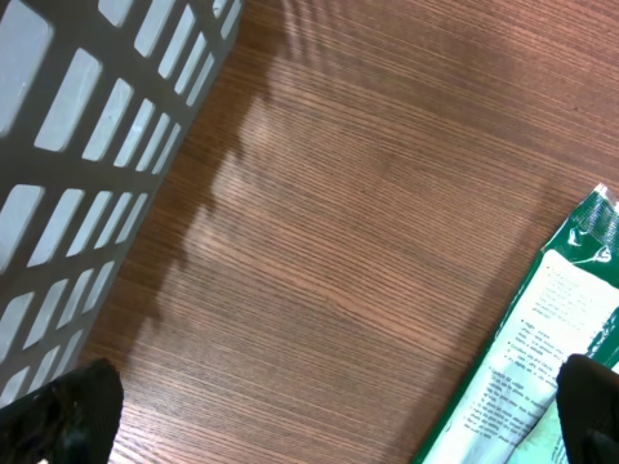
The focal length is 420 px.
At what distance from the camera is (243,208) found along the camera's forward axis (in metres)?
0.254

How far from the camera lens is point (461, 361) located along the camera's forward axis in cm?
24.9

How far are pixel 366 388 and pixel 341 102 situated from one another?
174 millimetres

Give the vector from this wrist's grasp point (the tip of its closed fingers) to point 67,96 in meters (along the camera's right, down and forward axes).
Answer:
(-0.074, -0.072, 0.028)

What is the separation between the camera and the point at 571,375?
0.082 metres

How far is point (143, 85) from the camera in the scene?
0.542 ft

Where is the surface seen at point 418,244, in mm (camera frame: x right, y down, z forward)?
(66, 7, 249)

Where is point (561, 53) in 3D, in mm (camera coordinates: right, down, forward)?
(154, -109, 243)

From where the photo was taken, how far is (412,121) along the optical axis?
0.815 feet

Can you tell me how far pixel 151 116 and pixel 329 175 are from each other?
104 millimetres

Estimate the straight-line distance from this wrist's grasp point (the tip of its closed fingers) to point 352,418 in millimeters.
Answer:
178

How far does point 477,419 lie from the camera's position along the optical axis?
0.238 metres

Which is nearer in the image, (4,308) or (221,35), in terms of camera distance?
(4,308)

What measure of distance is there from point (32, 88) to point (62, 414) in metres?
0.078

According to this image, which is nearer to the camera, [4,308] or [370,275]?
[4,308]

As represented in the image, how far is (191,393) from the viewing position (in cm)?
25.7

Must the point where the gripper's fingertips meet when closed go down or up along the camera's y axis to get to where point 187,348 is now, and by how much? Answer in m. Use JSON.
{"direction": "down", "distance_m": 0.036}

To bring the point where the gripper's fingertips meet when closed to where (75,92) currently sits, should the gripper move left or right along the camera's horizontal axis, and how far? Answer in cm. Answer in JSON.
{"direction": "left", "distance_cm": 7.4}

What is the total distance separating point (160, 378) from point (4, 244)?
0.505 ft

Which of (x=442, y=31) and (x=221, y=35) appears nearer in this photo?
(x=221, y=35)

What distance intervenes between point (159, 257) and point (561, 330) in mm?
241

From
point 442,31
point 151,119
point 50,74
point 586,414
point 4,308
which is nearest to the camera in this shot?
point 586,414

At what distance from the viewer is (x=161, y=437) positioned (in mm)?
258

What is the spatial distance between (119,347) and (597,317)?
11.19 inches

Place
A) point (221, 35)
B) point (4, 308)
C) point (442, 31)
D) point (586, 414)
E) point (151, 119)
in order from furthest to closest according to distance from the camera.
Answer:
point (442, 31), point (221, 35), point (151, 119), point (4, 308), point (586, 414)

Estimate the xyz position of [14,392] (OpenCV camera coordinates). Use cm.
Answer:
(-12.6, 6.9, 18.8)

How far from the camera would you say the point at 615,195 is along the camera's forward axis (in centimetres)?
24.3
